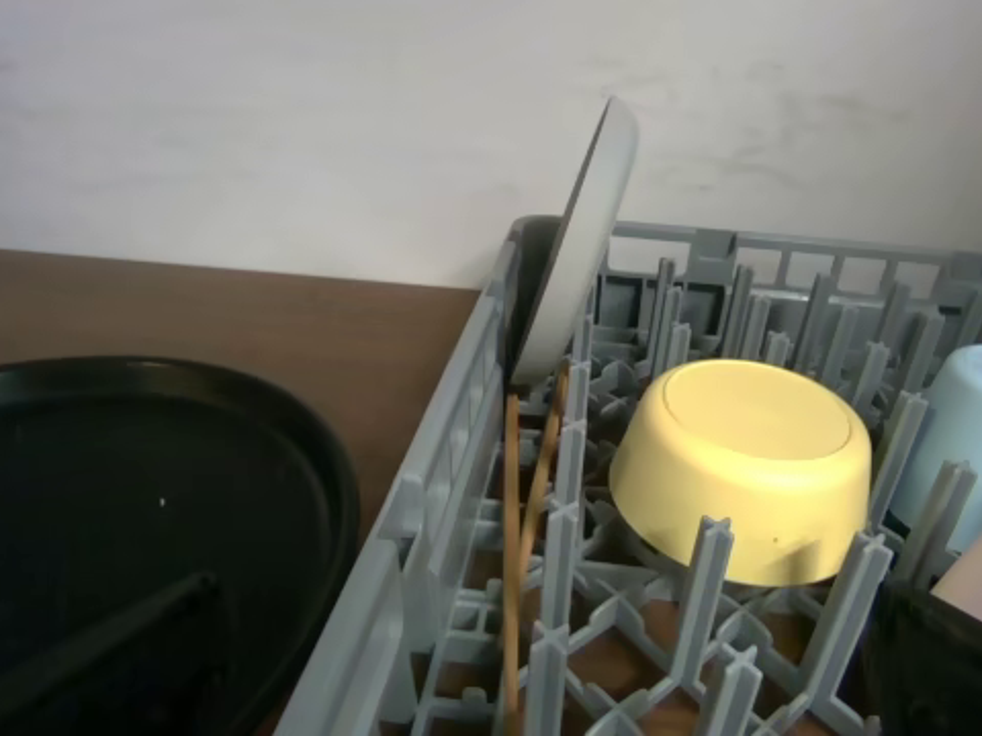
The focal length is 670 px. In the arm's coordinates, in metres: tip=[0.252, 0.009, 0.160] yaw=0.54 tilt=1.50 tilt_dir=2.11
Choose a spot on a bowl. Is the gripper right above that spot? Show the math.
Bowl: at (747, 461)
Spot straight below the gripper: below the picture
Gap right in the picture ≈ 0.081 m
Gap up in the picture ≈ 0.143 m
Picture right, in the arm's axes = (cos(yaw), sin(yaw)) = (cos(0.54), sin(0.54)) = (0.858, 0.514)
Picture up, in the arm's axes = (-sin(yaw), cos(yaw)) = (-0.514, 0.858)
Move = gap right · picture right + gap up · picture up = 0.081 · (0.858, 0.514) + 0.143 · (-0.514, 0.858) = (-0.004, 0.164) m
Target = tip + move = (0.252, 0.009) + (-0.004, 0.164) = (0.248, 0.173) m
Length of the move = √((-0.004)² + 0.164²) = 0.164 m
Lined up (within 0.02 m)? 0.164 ≥ 0.02, so no
